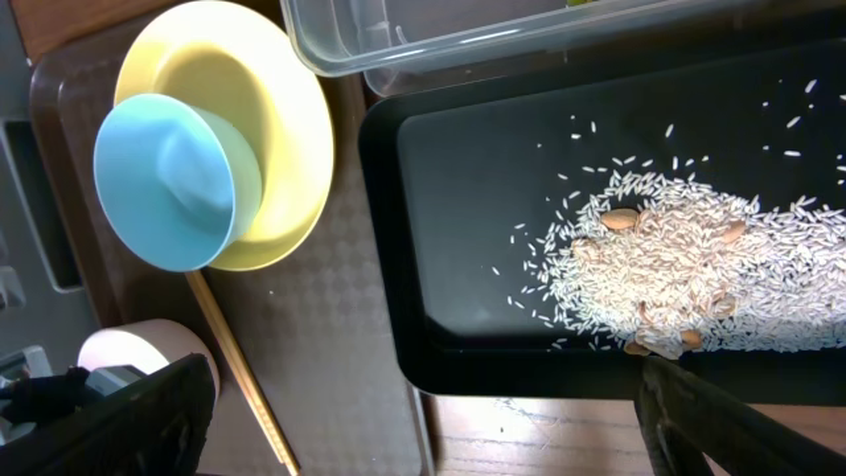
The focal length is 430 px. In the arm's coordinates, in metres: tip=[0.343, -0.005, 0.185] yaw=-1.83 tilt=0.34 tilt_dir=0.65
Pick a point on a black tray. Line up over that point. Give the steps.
Black tray: pixel (459, 169)
Spot straight below the gripper: (501, 227)
Error right in the picture ≈ -0.028 m
Error up in the picture ≈ 0.037 m
Picture right, in the arm's axes = (cos(yaw), sin(yaw)) = (cos(-1.83), sin(-1.83)) = (-0.256, -0.967)
Picture up, in the arm's axes = (-sin(yaw), cos(yaw)) = (0.967, -0.256)
Move = error right × picture right + error up × picture up = -0.028 × (-0.256, -0.967) + 0.037 × (0.967, -0.256) = (0.043, 0.018) m
Goal = tip + move = (0.343, -0.005) + (0.043, 0.018) = (0.386, 0.013) m
Length of the move = √(0.043² + 0.018²) = 0.047 m
Lined up before the move (within 0.02 m)? 0.047 ≥ 0.02, so no
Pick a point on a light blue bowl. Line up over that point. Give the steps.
Light blue bowl: pixel (177, 177)
Spot straight below the gripper: (501, 227)
Error right in the picture ≈ -0.253 m
Error up in the picture ≈ 0.025 m
Picture right, in the arm's axes = (cos(yaw), sin(yaw)) = (cos(-1.83), sin(-1.83)) = (-0.256, -0.967)
Picture up, in the arm's axes = (-sin(yaw), cos(yaw)) = (0.967, -0.256)
Move = error right × picture right + error up × picture up = -0.253 × (-0.256, -0.967) + 0.025 × (0.967, -0.256) = (0.089, 0.238) m
Goal = tip + move = (0.343, -0.005) + (0.089, 0.238) = (0.432, 0.233) m
Length of the move = √(0.089² + 0.238²) = 0.254 m
Lined up before the move (within 0.02 m)? 0.254 ≥ 0.02, so no
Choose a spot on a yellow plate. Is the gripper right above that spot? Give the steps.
Yellow plate: pixel (209, 57)
Spot straight below the gripper: (501, 227)
Error right in the picture ≈ -0.210 m
Error up in the picture ≈ 0.112 m
Picture right, in the arm's axes = (cos(yaw), sin(yaw)) = (cos(-1.83), sin(-1.83)) = (-0.256, -0.967)
Picture up, in the arm's axes = (-sin(yaw), cos(yaw)) = (0.967, -0.256)
Move = error right × picture right + error up × picture up = -0.210 × (-0.256, -0.967) + 0.112 × (0.967, -0.256) = (0.162, 0.174) m
Goal = tip + move = (0.343, -0.005) + (0.162, 0.174) = (0.505, 0.169) m
Length of the move = √(0.162² + 0.174²) = 0.238 m
Lined up (within 0.02 m)? 0.238 ≥ 0.02, so no
